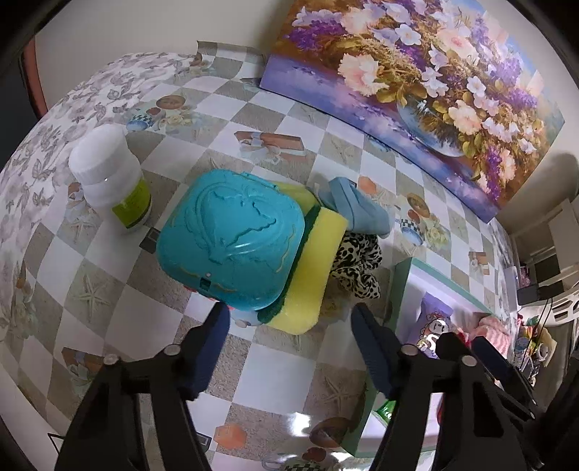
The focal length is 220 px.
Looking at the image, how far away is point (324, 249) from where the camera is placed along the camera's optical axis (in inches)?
6.15

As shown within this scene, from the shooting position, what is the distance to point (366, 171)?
0.978ft

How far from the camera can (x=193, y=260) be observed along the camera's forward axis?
4.46 inches

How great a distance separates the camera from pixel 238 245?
122mm

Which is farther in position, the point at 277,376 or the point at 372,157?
the point at 372,157

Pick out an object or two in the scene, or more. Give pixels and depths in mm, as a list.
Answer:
- teal box (232, 236): 122 mm
- yellow sponge (311, 268): 149 mm

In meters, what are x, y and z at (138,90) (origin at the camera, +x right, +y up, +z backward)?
(-0.272, 0.288, -0.254)

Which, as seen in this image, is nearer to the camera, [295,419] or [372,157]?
[295,419]

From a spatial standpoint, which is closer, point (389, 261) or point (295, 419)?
point (295, 419)

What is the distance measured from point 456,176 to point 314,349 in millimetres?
421

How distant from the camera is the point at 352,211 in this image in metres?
0.189

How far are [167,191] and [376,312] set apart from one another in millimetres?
265

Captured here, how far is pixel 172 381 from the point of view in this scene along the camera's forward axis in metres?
0.057

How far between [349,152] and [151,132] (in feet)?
0.951

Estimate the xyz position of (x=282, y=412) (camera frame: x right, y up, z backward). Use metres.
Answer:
(-0.006, -0.151, -0.166)

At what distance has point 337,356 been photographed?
0.199 metres

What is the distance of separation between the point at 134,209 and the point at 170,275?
9.7 centimetres

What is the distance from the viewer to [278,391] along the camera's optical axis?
0.568 feet
